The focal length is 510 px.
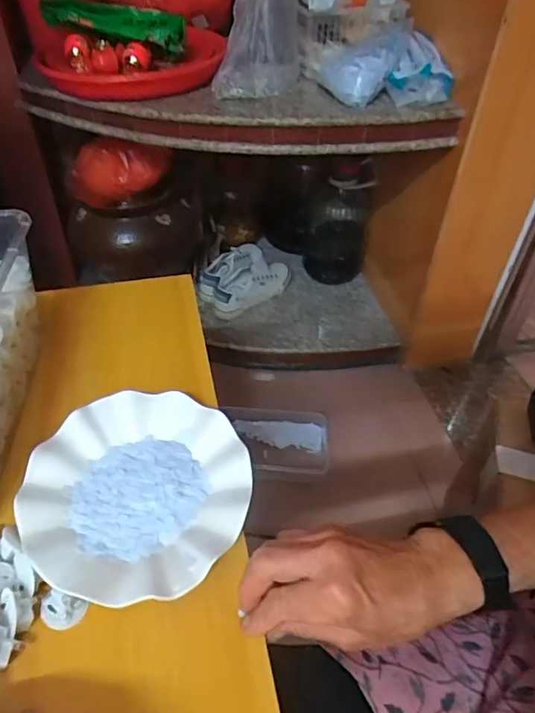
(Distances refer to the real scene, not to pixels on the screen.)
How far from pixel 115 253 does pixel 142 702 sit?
962 millimetres

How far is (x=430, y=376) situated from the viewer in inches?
48.11

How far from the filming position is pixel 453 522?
0.38 meters

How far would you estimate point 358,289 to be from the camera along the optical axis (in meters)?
1.37

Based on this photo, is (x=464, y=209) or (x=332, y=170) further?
(x=332, y=170)

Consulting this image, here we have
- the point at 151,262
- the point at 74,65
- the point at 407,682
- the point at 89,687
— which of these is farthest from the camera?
the point at 151,262

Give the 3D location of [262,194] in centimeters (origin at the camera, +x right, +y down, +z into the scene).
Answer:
(-1.5, -44.1, 136.9)

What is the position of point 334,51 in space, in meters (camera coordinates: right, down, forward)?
(0.121, -0.556, 0.913)

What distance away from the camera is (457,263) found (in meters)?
1.06

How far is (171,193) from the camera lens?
45.85 inches

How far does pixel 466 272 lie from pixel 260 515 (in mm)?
642

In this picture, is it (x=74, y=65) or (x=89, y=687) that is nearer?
(x=89, y=687)

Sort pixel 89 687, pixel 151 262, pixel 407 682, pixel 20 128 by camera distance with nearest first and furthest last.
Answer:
pixel 89 687
pixel 407 682
pixel 20 128
pixel 151 262

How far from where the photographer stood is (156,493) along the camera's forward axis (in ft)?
1.40

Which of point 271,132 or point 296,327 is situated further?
point 296,327

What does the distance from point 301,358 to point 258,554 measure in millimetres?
867

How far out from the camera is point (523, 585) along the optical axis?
0.37 m

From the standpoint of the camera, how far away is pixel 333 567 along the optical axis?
328 mm

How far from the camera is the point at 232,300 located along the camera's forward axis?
121.8 centimetres

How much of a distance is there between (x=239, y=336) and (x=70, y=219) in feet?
1.62

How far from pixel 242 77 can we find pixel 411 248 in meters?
0.63

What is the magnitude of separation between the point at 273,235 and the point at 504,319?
0.63 m

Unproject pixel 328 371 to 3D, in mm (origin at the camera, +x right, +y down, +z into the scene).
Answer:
(143, 33, 1237)
